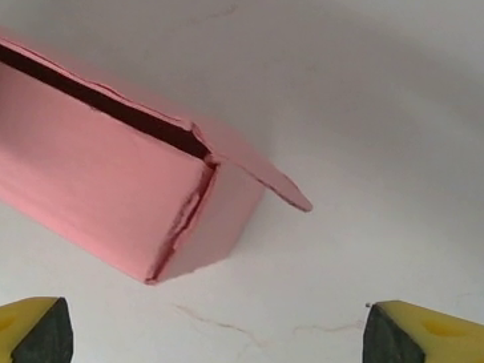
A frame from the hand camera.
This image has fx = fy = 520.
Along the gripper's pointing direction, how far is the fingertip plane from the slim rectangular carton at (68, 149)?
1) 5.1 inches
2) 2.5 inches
2)
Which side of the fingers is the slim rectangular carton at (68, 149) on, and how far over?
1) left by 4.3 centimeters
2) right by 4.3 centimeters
1)
